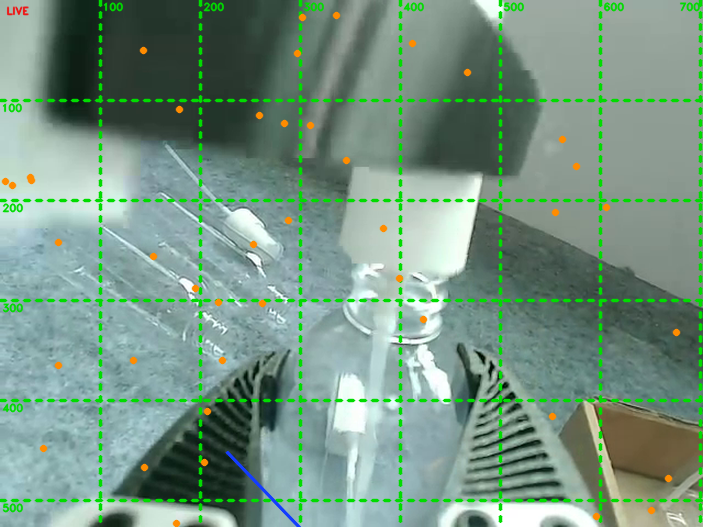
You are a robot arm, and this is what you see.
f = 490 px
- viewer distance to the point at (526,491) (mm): 81
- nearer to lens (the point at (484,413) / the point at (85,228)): point at (484,413)
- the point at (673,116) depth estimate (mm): 368
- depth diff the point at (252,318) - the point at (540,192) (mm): -155
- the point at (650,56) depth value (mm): 359
